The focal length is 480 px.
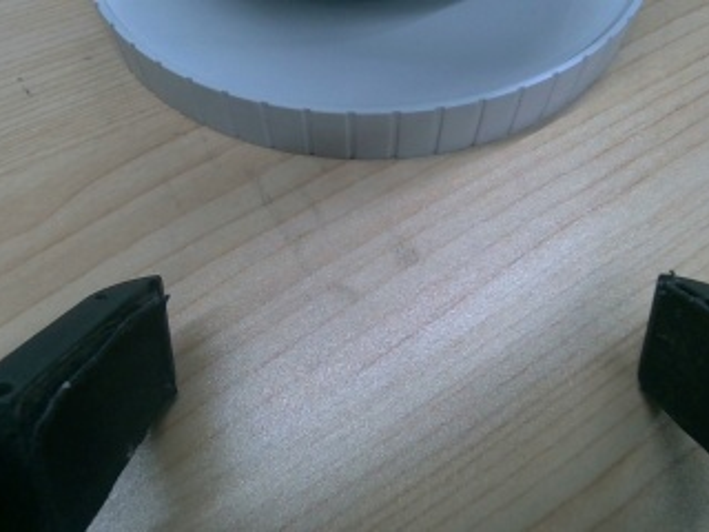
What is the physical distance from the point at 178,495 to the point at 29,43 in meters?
0.155

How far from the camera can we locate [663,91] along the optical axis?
14.4 centimetres

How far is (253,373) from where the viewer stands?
0.111 m

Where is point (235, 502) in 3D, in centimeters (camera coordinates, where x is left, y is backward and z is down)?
(2.5, -9.9, 4.9)

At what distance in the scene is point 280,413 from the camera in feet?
0.350

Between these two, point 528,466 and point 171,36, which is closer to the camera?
point 528,466

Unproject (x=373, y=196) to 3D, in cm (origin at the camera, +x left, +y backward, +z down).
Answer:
(-0.5, -13.2, -1.9)

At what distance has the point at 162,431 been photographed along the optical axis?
10.6cm

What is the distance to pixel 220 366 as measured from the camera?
11.2 centimetres

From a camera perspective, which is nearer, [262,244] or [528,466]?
[528,466]

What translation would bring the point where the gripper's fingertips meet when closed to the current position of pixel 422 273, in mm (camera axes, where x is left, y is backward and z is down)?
(-7, -7, -6)

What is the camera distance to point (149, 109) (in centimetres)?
14.6

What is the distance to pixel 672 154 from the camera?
0.134 m

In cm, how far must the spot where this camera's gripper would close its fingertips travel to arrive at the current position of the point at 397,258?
1.4

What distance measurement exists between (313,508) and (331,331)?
3.8 cm

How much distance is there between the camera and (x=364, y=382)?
0.359 feet

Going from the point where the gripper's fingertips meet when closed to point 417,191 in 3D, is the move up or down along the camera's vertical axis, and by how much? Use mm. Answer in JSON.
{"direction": "up", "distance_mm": 28}

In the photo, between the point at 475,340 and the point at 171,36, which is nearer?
the point at 475,340

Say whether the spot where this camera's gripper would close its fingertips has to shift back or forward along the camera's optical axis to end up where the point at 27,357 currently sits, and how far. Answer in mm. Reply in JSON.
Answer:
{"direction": "back", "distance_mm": 51}

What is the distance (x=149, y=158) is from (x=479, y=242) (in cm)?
9.6

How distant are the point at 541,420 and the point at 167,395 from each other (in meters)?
0.082

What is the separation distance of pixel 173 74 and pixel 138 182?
0.031m

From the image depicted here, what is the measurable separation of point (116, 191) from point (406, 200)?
0.081 metres

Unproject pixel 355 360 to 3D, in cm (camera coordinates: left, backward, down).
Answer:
(0.0, -11.2, 2.2)

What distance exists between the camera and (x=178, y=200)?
132 millimetres
